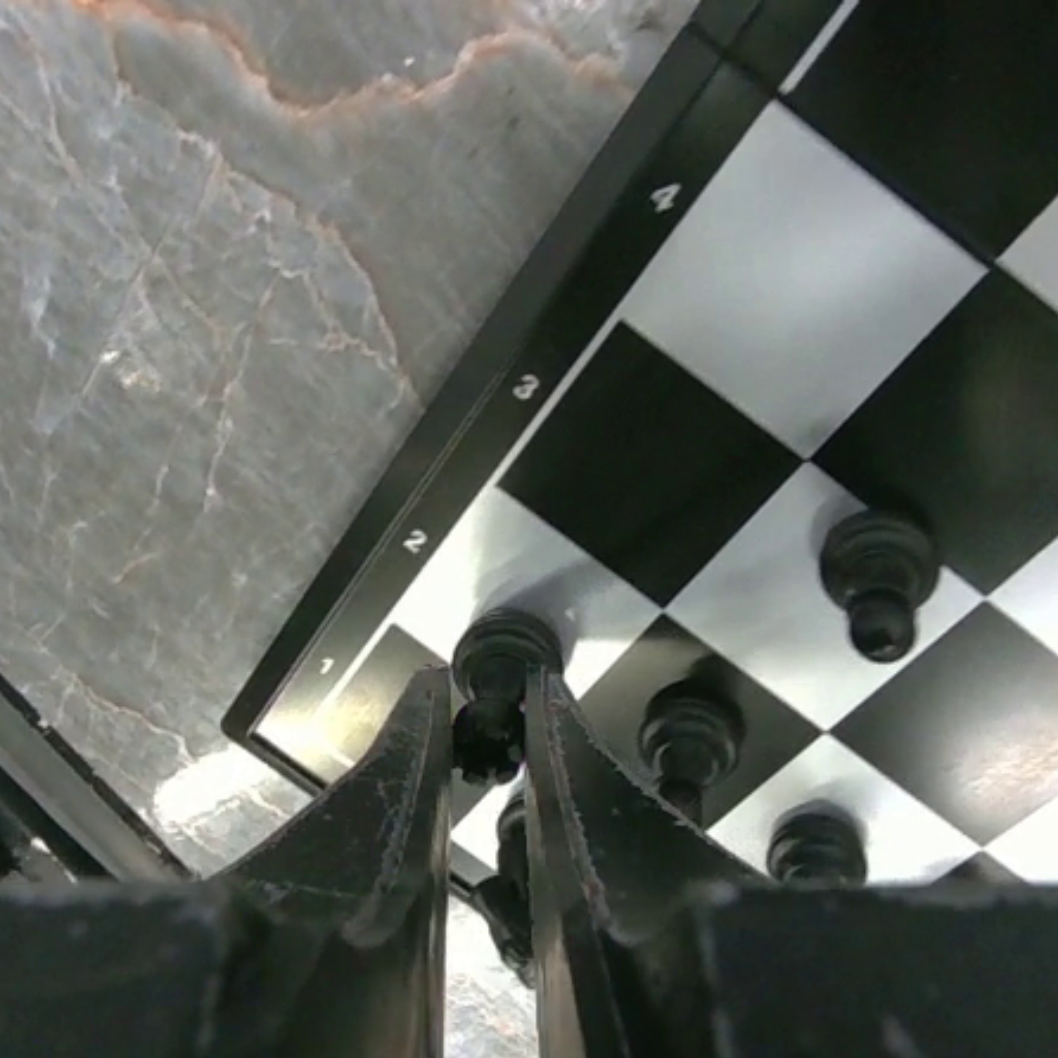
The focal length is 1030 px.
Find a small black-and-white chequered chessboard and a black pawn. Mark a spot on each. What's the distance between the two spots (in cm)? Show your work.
Small black-and-white chequered chessboard: pixel (1028, 271), depth ≈ 12.0 cm
Black pawn: pixel (881, 558), depth ≈ 13.3 cm
Gap in the image plane ≈ 3.6 cm
Depth gap = 13.3 − 12.0 = 1.3 cm
Distance = √(gap in the image plane² + depth gap²) = √(3.6² + 1.3²) = 3.8 cm
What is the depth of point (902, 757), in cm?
15.6
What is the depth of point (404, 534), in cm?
16.2
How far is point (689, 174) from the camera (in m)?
0.126
